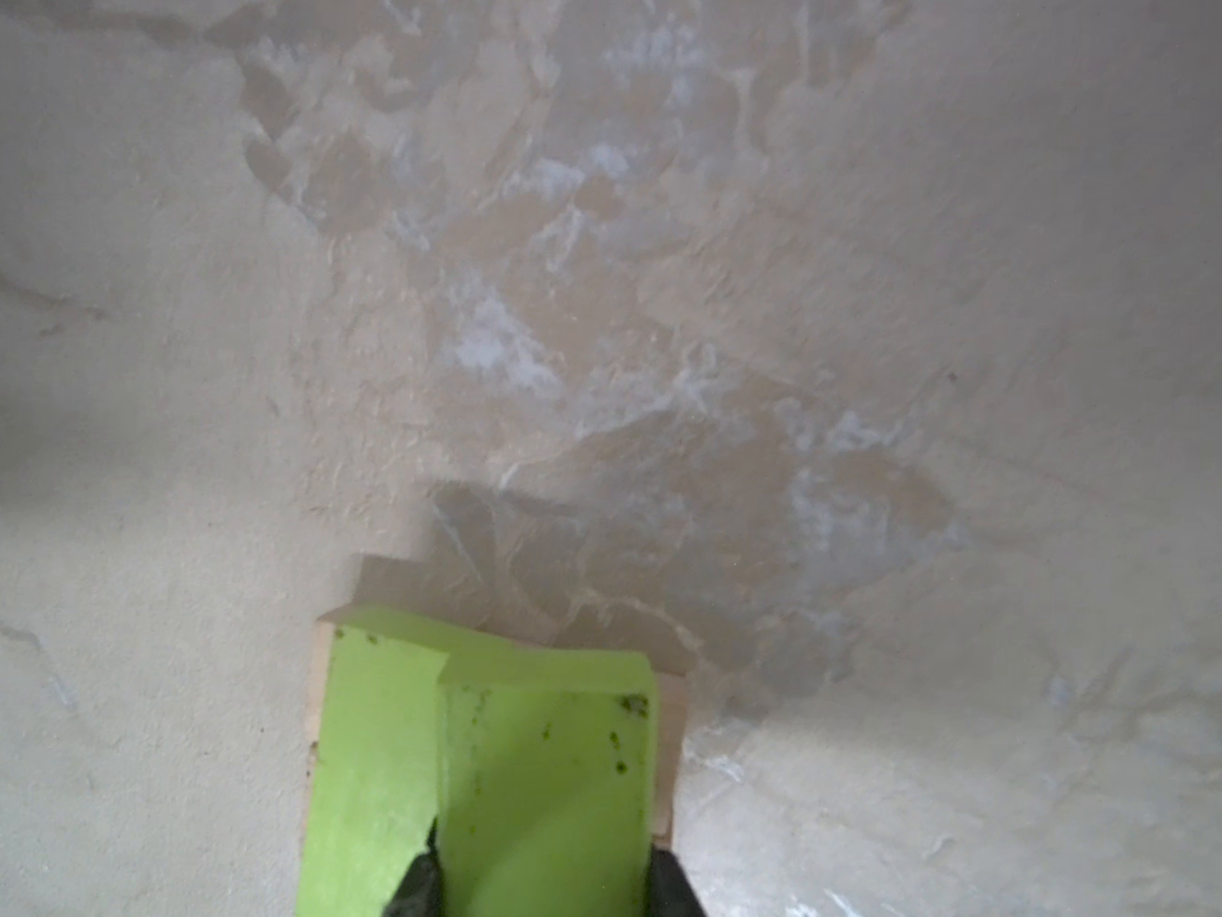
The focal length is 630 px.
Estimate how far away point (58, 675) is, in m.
0.16
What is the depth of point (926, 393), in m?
0.11
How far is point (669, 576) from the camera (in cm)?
12.4
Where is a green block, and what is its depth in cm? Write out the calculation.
Pixel: (547, 749)
Edges: (443, 866), (646, 871)
Span in pixels = √((646 − 443)² + (871 − 866)²) = 203 px
Real span ≈ 2.8 cm
Distance from the camera = focal length × real span ÷ span in pixels = 630 × 2.8 ÷ 203 = 8.7 cm
